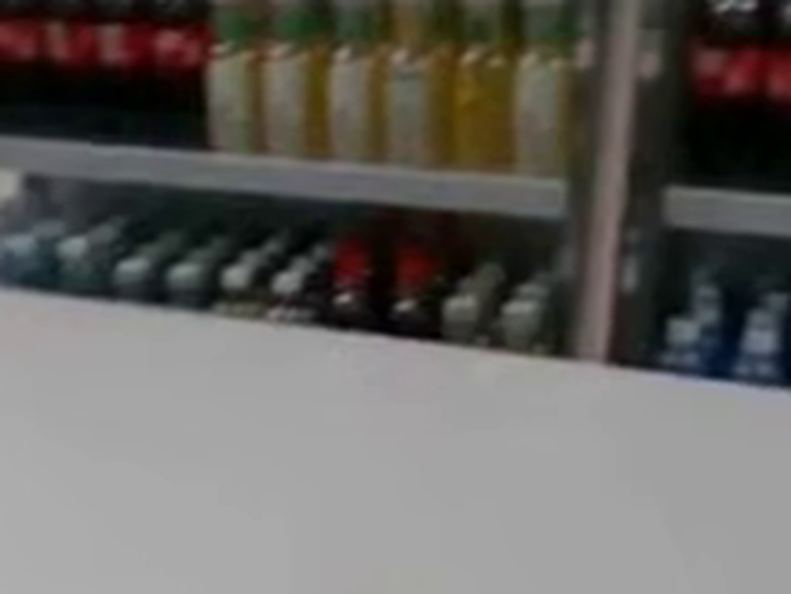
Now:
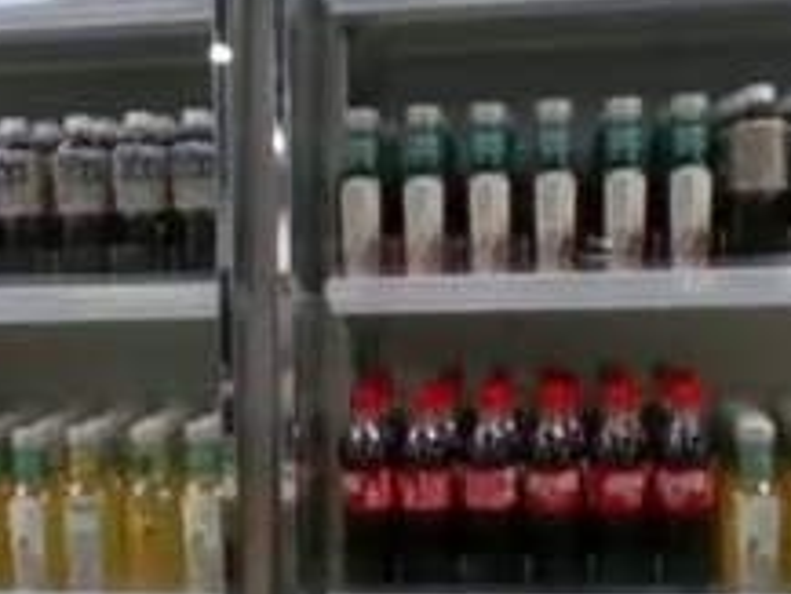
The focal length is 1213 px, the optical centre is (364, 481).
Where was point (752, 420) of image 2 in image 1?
out of view
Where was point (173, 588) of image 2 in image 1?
[500, 169]
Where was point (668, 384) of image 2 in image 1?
out of view
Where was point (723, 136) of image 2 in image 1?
out of view
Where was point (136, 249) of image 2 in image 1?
out of view
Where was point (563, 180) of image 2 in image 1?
out of view
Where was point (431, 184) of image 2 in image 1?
out of view
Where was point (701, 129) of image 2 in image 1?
out of view
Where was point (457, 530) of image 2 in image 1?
out of view
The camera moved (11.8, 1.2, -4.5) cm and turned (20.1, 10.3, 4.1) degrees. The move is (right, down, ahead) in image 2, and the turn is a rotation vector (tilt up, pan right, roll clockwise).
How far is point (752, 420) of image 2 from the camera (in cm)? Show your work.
Match in image 1: out of view, so can't triangulate
Depth by eye ≈ 132.3 cm
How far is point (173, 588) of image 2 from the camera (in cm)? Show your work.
Match in image 1: (500, 169)
Lens distortion: small
Without the rotation = (500, 169) rotated by (-20.1, -10.3, -4.1) degrees = (272, 602)
Parallax in x = 272 - 173 = 99 px
Pixels from centre = 272 - 364 = -92 px
Depth = (focal length * move right - pixels from centre * move ahead) / parallax = (1213 * 11.8 - (-92) * (-4.5)) / 99 = (14313.4 - 414) / 99 = 13899.4 / 99 = 140.4 cm
